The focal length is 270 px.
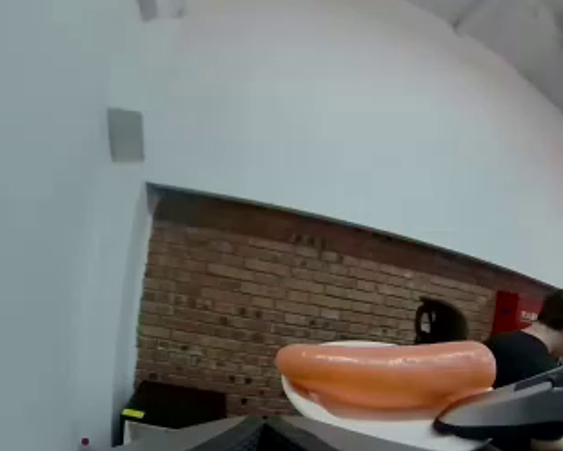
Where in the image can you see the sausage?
(387, 373)

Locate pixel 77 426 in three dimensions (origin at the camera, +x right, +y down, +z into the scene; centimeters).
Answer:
(-89.8, 84.3, 80.0)

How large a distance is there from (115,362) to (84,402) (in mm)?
249

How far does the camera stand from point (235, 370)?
1206 mm

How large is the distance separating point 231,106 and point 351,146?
0.585 meters

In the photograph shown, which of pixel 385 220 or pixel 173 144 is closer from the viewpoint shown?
pixel 173 144

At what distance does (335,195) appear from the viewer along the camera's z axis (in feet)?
4.200

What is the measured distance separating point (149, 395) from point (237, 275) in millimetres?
686

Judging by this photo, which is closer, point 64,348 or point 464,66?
point 64,348

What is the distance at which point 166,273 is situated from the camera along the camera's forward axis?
121.6 centimetres

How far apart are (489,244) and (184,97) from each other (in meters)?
1.826

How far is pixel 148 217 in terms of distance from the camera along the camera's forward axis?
47.46 inches

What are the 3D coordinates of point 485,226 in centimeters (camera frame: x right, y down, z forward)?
(121.8, -4.0, 147.3)

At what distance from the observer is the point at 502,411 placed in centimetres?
11.8

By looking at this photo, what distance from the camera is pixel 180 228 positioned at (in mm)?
1264

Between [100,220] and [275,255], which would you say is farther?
[275,255]

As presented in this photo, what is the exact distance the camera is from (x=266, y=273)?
1315mm

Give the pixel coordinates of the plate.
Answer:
(351, 419)

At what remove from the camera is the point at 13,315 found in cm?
51.1
